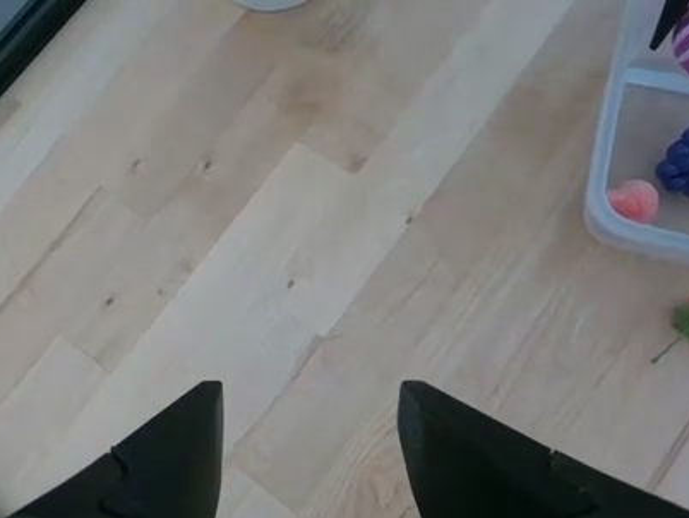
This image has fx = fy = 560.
Input: If the small pink toy fruit seen at (x=635, y=198) were pushed to the left in the image, would it end up nearer the photo's centre?
Output: yes
Input: Turn this photo upside down. Is the gripper then to the right or left of the small pink toy fruit seen at (x=635, y=198)?
Output: right
